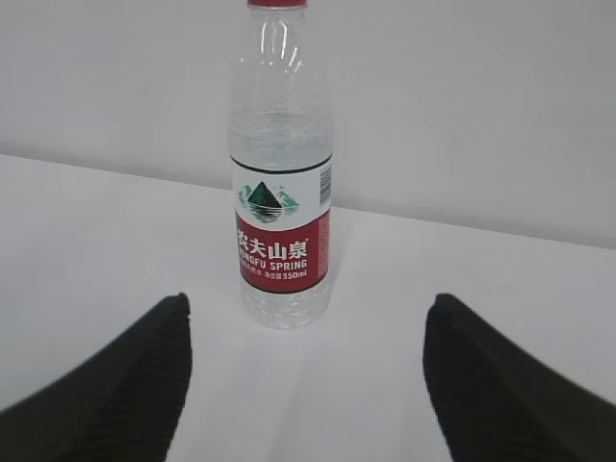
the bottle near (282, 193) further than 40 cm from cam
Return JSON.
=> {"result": false}
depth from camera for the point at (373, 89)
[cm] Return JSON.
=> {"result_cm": 41.9}
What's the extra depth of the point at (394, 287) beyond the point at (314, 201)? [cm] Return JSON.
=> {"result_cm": 9.0}
